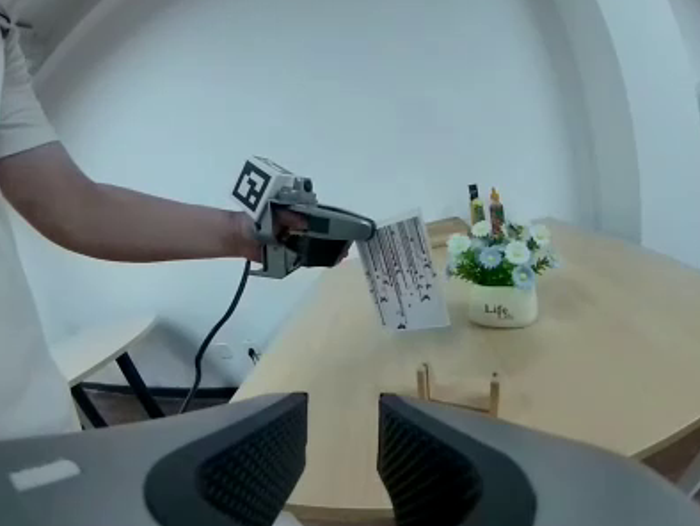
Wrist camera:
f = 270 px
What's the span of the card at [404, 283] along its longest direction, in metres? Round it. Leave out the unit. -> 0.13
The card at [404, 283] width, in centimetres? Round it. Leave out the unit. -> 8
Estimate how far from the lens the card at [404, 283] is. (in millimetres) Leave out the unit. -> 302
